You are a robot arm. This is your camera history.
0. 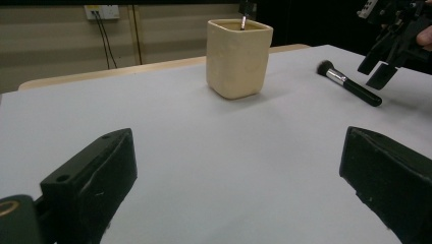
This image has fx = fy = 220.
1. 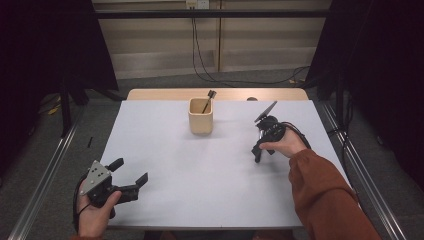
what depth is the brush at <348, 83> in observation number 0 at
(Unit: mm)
about 413mm
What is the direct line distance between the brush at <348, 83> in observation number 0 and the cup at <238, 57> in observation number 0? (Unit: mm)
about 238mm
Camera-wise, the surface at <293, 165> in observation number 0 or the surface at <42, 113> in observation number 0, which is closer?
the surface at <293, 165> in observation number 0
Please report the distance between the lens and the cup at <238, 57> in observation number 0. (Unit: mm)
about 316mm
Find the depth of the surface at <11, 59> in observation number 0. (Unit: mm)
about 1122mm
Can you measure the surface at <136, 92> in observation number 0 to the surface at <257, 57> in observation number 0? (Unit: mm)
about 202mm
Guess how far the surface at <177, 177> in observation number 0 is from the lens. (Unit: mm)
about 222mm
